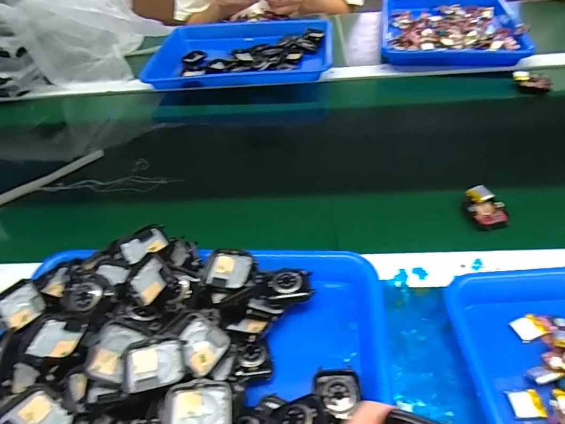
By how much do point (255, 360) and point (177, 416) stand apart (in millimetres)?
74

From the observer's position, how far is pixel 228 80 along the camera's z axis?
0.649m

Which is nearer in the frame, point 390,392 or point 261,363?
point 390,392

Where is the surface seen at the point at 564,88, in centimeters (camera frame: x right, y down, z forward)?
(79.6, -34.8, 110.1)

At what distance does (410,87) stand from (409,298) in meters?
0.491

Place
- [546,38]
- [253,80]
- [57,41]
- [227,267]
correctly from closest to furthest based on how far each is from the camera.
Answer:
[227,267] → [253,80] → [57,41] → [546,38]

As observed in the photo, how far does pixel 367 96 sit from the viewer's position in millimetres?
746

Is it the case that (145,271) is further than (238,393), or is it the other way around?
(145,271)

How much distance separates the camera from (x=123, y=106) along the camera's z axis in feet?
2.696

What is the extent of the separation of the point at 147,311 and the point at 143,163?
281 mm

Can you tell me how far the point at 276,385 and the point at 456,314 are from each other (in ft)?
0.523

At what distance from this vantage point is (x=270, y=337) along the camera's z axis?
0.338 meters

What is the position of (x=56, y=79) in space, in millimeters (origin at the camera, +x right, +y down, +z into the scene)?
(-412, -242, 710)

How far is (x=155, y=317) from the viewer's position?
32.1 cm

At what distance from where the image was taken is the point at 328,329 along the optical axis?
0.344 m

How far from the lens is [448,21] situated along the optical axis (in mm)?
748

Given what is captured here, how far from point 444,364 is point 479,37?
2.008 feet

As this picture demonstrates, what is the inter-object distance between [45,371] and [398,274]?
308 mm

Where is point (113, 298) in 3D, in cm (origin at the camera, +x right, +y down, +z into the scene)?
(-14.0, 7.1, 32.2)

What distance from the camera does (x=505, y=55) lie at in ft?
2.110

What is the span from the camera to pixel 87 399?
272mm

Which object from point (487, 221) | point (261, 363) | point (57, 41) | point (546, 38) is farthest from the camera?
point (546, 38)

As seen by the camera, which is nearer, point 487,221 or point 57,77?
point 487,221
